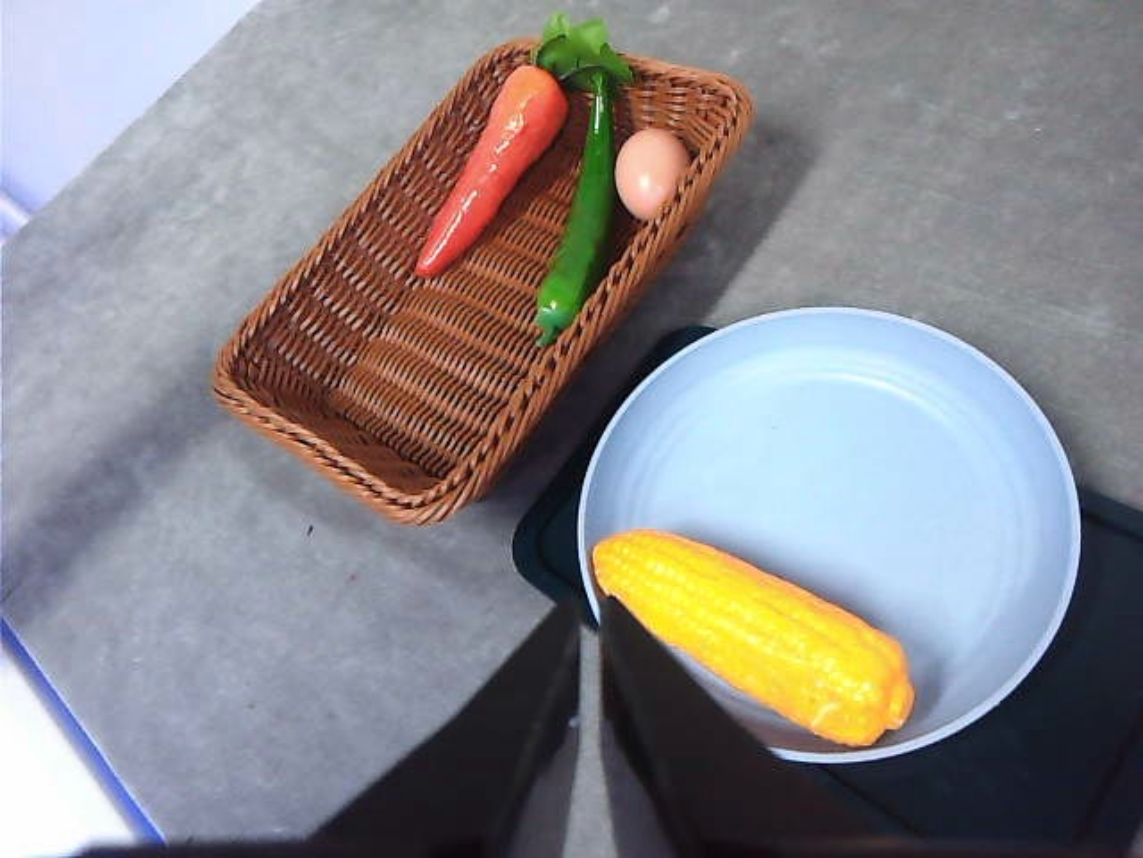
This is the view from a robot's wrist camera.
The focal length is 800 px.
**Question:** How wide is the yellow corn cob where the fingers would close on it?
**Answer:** 4.3cm

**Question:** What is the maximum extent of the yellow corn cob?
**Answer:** 13.2cm

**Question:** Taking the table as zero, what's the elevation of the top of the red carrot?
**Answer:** 7.2cm

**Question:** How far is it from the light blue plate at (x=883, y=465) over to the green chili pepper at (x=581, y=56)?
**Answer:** 29.2cm

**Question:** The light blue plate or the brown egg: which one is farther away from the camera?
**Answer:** The brown egg

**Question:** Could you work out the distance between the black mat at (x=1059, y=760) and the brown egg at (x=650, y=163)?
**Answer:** 32.9cm

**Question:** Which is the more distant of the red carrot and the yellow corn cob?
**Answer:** The red carrot

